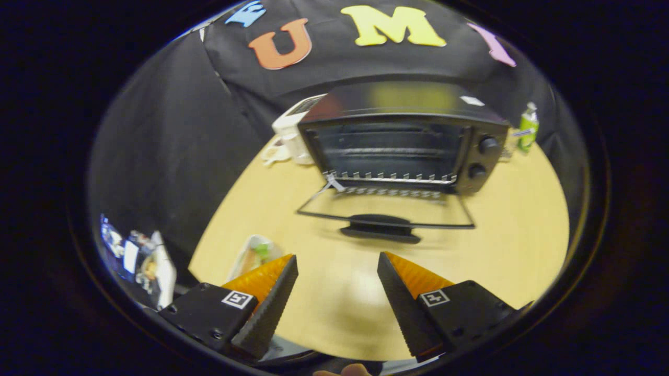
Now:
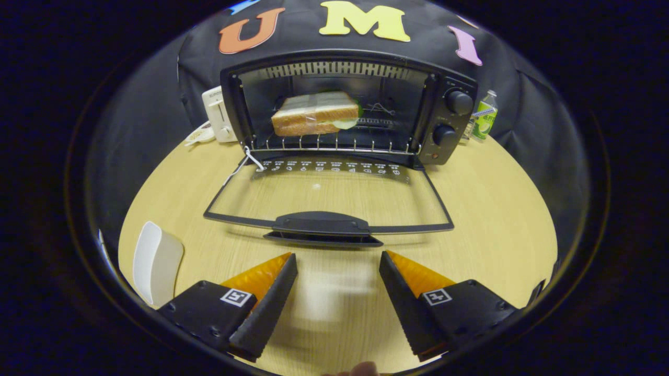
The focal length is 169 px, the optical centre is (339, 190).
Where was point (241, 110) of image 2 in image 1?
[320, 153]
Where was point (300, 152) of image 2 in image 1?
[369, 181]
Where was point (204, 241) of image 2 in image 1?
[300, 246]
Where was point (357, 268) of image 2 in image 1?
hidden
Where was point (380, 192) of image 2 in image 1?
[425, 215]
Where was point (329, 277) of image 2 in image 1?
hidden
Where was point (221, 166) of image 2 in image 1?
[304, 187]
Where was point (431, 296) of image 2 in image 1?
on the gripper
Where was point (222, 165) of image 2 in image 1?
[305, 186]
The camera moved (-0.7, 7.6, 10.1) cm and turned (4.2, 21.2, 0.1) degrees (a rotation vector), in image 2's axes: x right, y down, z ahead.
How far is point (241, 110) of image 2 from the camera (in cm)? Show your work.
Same point in image 1: (320, 153)
Lens distortion: too large to triangulate
Depth ≈ 18.7 cm
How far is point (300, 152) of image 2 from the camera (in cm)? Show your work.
Same point in image 1: (369, 181)
Lens distortion: too large to triangulate
Depth ≈ 25.5 cm
